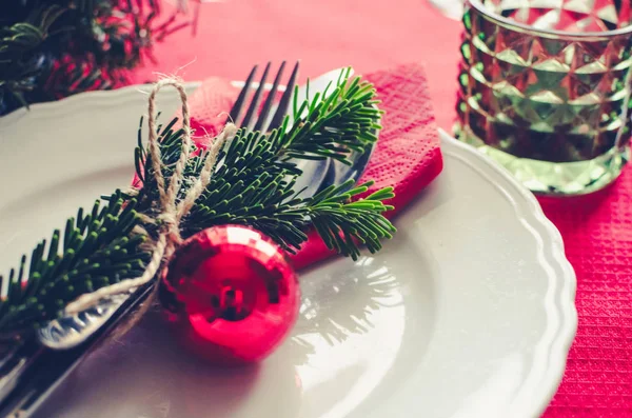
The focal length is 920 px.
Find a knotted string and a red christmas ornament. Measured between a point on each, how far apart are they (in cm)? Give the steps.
Knotted string: at (164, 198), depth ≈ 35.8 cm
Red christmas ornament: at (231, 294), depth ≈ 35.0 cm
Offset in the image plane ≈ 4.5 cm
Depth offset = 35.8 - 35.0 = 0.8 cm
Straight-line distance = sqrt(offset in the image plane^2 + depth offset^2) = sqrt(4.5^2 + 0.8^2) = 4.6 cm
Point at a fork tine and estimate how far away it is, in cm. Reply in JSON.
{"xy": [269, 101], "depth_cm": 46.2}
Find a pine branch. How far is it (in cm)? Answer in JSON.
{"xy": [333, 122], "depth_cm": 38.6}
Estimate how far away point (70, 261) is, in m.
0.334
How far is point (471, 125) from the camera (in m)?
0.518
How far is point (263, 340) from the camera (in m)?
0.357
